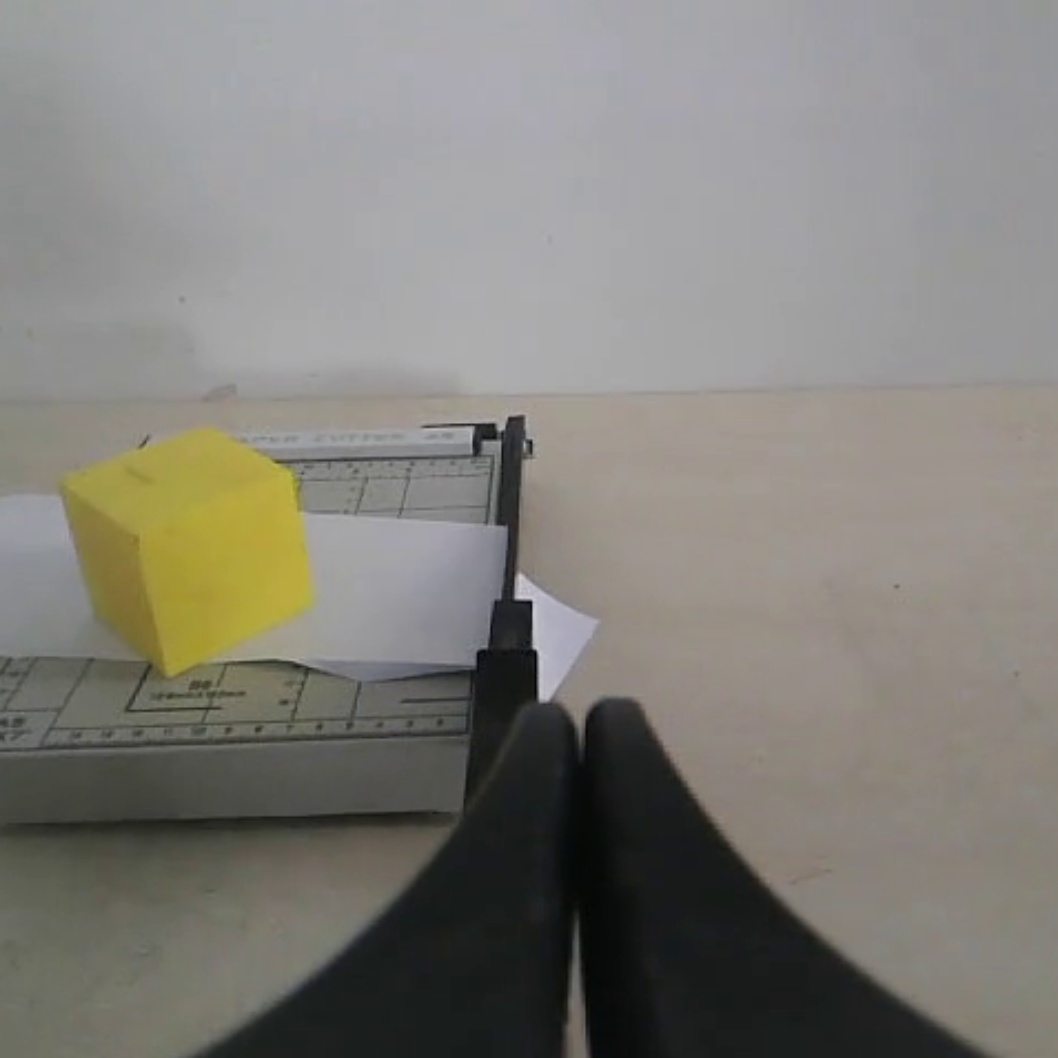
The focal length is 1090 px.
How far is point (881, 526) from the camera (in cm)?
56.0
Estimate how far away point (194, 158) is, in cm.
63.4
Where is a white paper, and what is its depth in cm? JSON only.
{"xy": [407, 588], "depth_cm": 44.9}
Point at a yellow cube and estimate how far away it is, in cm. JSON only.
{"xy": [185, 526], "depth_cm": 38.7}
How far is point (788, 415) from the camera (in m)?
0.674
